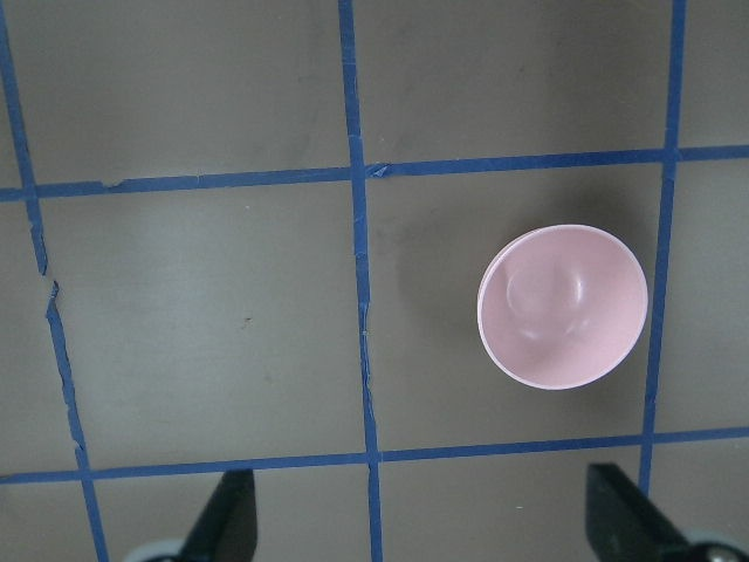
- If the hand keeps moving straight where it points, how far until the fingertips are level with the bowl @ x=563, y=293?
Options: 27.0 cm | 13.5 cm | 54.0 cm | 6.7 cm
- 27.0 cm
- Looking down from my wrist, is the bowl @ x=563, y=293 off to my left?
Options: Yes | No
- No
